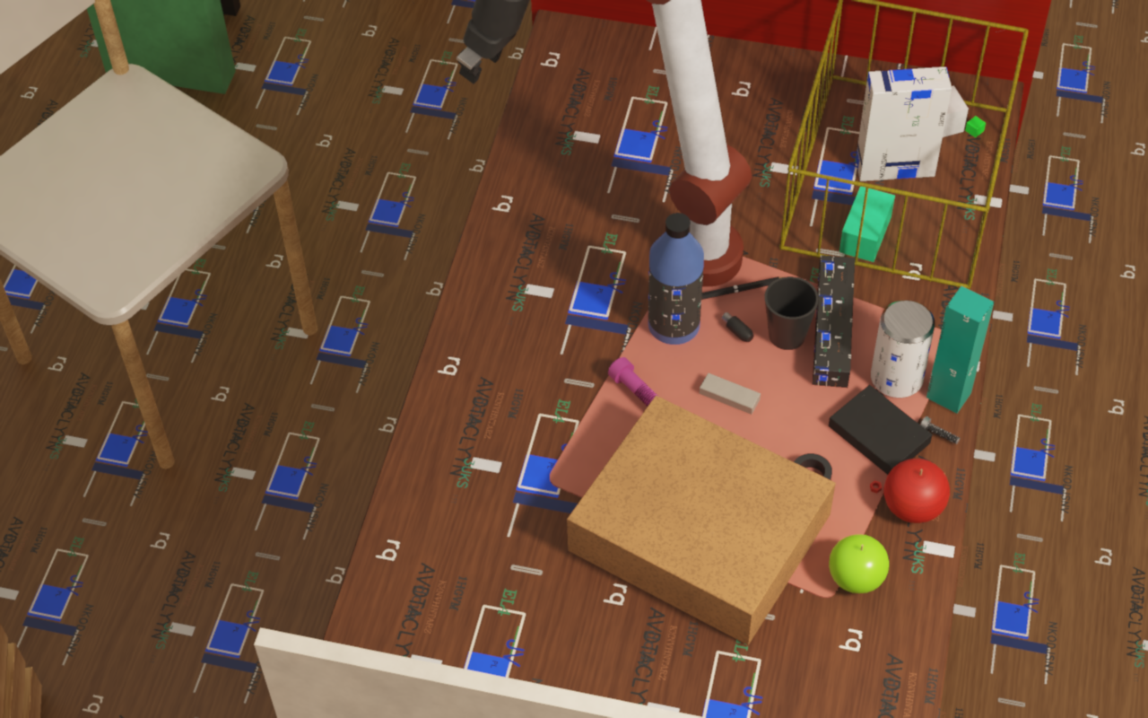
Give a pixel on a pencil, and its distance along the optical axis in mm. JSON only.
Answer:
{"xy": [738, 288], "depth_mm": 2556}

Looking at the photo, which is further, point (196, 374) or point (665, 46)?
point (196, 374)

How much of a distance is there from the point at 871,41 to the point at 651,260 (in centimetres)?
53.8

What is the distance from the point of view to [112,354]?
12.133ft

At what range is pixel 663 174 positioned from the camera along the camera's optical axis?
105.91 inches

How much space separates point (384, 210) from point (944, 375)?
1.74 m

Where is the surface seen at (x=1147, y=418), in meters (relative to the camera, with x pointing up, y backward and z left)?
(-0.108, -3.571, -1.042)

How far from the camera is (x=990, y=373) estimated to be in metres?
3.64

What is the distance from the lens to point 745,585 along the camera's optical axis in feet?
7.29

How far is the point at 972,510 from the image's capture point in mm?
3463

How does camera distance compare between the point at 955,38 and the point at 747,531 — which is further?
the point at 955,38

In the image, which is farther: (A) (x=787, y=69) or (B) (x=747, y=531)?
(A) (x=787, y=69)

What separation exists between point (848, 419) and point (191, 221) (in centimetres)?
134.3

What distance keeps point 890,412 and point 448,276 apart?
23.83 inches

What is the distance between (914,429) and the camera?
240.7 centimetres

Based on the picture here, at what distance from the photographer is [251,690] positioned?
328.1cm

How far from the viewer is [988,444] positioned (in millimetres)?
3544

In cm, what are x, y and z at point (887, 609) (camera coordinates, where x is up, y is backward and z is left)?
(-29.2, -228.8, -36.5)
